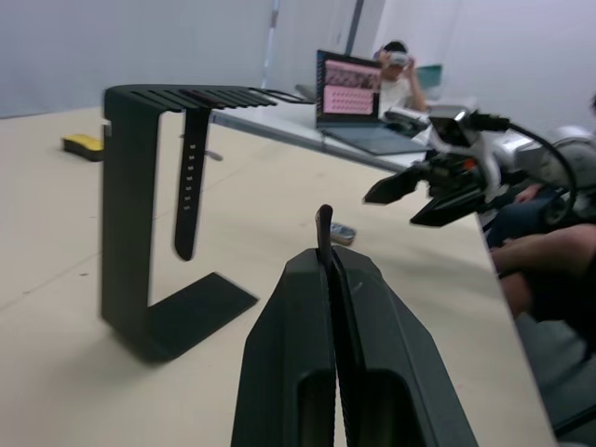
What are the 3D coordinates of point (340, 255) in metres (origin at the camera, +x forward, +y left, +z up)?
(0.085, -0.010, -0.008)

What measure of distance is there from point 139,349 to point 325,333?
23.6 centimetres

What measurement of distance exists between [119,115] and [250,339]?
160mm

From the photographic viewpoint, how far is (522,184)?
1.238 ft

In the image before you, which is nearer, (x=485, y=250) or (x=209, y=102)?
(x=209, y=102)

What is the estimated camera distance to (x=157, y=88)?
0.20 meters

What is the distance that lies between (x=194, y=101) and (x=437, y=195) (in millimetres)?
290

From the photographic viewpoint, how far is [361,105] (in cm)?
114.8

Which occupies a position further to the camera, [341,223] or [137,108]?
[341,223]

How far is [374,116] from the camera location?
3.950 ft

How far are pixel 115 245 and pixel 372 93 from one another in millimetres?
1106

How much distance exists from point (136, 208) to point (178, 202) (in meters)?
0.04

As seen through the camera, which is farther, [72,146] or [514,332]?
[72,146]

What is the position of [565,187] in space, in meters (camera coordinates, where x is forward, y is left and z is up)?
(0.359, -0.272, 0.036)

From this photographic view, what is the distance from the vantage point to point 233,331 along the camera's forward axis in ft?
0.95

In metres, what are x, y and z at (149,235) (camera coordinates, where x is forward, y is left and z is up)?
(0.199, 0.080, -0.007)

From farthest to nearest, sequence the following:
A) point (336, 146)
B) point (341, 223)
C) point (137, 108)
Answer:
1. point (336, 146)
2. point (341, 223)
3. point (137, 108)

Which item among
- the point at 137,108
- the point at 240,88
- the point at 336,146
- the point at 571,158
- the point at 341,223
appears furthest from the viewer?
the point at 336,146

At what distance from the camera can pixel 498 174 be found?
363mm

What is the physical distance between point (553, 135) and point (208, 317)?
38.3 cm

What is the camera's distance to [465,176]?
14.56 inches

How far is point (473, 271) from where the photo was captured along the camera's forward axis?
1.480 ft

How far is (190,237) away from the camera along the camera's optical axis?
0.795 ft
